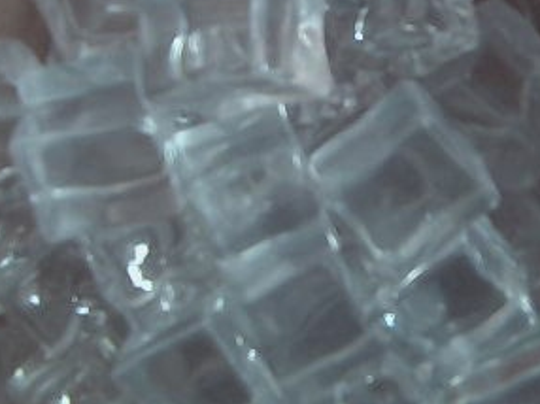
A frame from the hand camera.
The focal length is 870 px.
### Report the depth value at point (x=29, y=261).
Close to 164 millimetres.

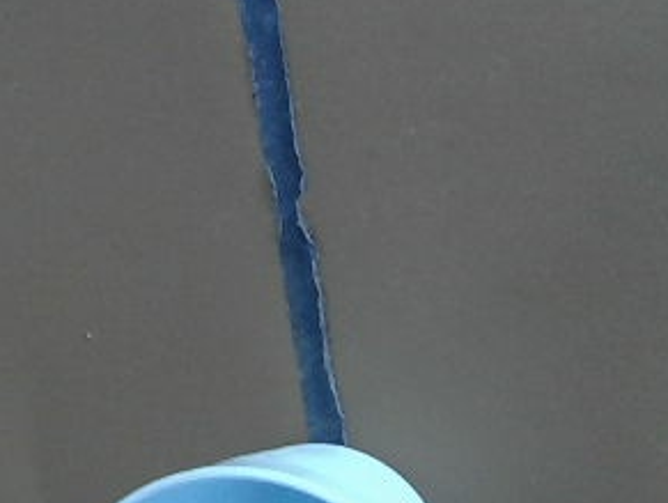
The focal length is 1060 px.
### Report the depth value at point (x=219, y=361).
Close to 271 millimetres.

